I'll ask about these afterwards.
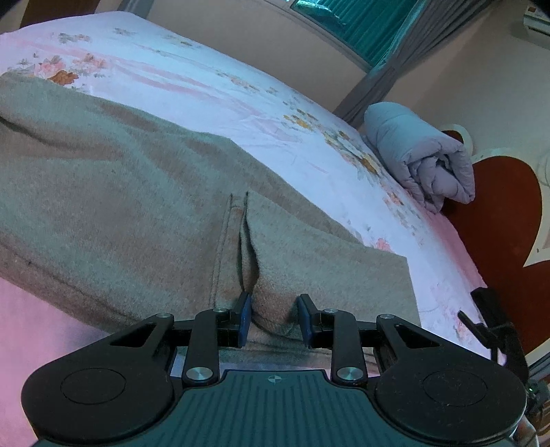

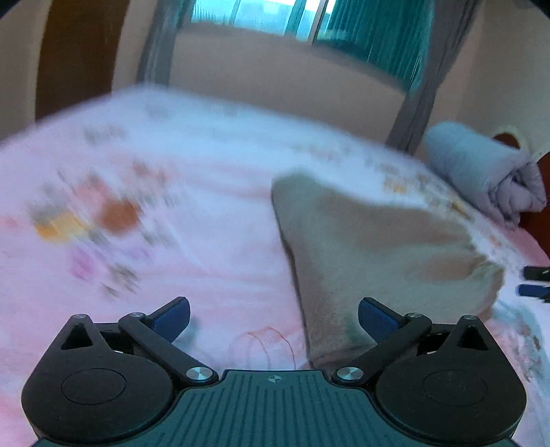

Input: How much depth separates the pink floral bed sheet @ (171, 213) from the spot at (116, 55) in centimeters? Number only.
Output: 78.2
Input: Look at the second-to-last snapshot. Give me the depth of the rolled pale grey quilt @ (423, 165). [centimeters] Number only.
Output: 89.2
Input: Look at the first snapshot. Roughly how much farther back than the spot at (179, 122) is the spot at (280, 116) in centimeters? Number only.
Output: 28.5
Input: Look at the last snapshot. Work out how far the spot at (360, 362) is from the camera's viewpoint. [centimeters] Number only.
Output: 6.8
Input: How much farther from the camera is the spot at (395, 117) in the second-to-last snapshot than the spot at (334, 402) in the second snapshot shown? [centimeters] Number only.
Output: 96.3
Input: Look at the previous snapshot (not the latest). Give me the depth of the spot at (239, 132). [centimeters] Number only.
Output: 39.0
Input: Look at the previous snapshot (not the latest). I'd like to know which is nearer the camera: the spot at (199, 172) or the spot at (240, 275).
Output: spot at (240, 275)
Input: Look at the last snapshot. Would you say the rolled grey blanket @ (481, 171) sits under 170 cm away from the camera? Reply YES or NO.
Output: YES
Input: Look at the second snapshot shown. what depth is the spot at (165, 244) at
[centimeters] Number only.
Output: 25.4
